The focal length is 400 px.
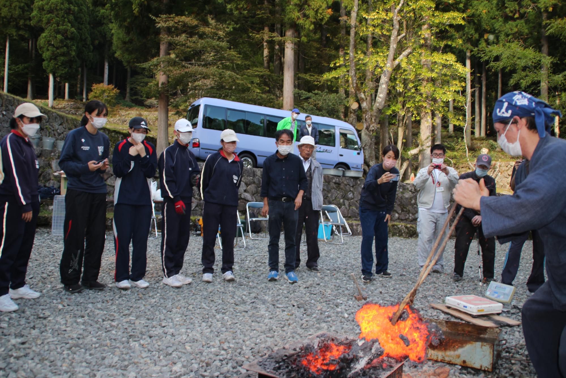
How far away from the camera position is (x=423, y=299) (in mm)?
4867

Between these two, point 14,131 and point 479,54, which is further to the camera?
point 479,54

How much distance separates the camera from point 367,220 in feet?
18.5

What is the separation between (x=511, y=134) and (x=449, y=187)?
4.24m

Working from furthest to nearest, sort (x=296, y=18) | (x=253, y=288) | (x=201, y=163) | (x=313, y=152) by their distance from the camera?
(x=296, y=18) → (x=201, y=163) → (x=313, y=152) → (x=253, y=288)

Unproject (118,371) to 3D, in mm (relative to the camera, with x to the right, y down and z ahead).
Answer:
(-1166, 1287, 2814)

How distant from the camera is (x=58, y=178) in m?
10.9

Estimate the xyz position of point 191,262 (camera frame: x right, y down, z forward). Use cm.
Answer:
(-153, 122, 662)

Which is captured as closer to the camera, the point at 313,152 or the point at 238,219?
the point at 313,152

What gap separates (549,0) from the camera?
67.2 ft

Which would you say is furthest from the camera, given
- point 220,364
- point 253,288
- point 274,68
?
point 274,68

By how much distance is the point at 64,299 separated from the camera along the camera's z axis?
4.22 meters

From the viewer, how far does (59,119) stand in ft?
46.1

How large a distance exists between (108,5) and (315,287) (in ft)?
58.2

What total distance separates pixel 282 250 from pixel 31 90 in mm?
30735

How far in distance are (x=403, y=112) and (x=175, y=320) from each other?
52.9ft

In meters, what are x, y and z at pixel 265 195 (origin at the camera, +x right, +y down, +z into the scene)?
(-0.24, 0.10, 5.61)

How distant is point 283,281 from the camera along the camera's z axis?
5.49m

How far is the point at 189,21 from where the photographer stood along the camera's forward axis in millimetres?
15492

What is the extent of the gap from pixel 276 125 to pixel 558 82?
16506 mm

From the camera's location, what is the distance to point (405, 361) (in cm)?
308

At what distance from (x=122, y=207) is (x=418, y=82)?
1591 centimetres

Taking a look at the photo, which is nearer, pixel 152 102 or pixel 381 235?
pixel 381 235
